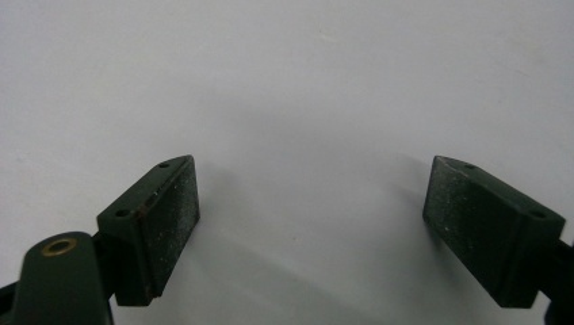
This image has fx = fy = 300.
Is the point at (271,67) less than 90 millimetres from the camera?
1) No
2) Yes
1
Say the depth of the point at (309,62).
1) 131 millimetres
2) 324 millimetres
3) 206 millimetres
1
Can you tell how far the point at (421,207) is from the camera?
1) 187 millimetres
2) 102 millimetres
2
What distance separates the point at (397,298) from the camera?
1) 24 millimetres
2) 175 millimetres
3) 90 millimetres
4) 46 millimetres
3
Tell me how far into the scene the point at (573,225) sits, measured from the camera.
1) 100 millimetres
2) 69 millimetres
1
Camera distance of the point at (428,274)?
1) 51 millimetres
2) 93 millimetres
2
